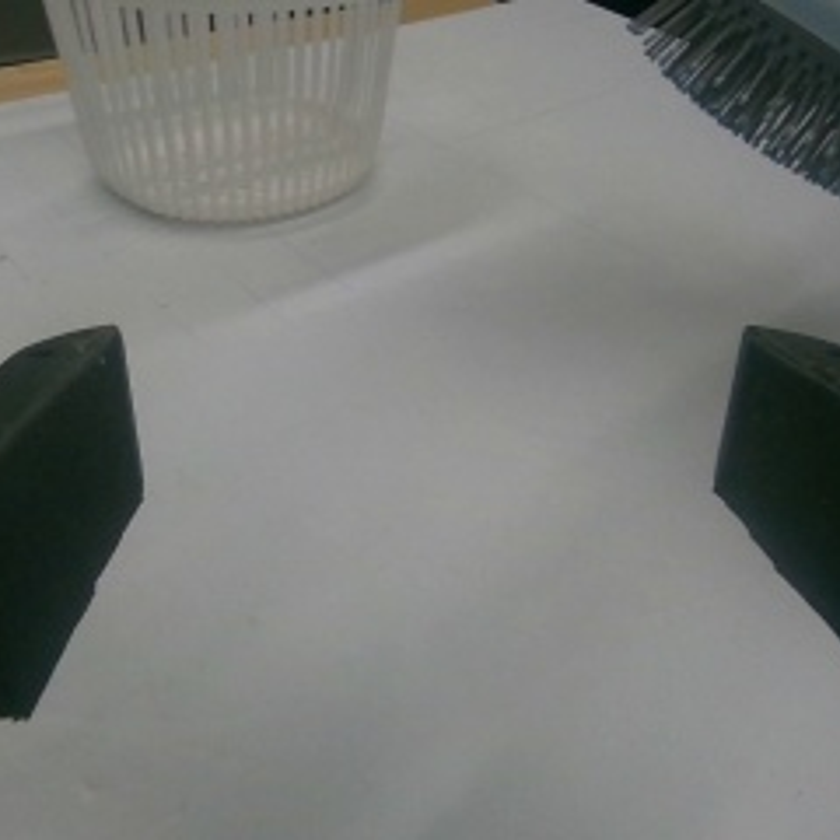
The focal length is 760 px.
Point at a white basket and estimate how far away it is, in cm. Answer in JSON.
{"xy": [229, 89], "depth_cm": 26.7}
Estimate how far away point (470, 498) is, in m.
0.215
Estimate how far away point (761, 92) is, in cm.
19.8
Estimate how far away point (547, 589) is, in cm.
19.5
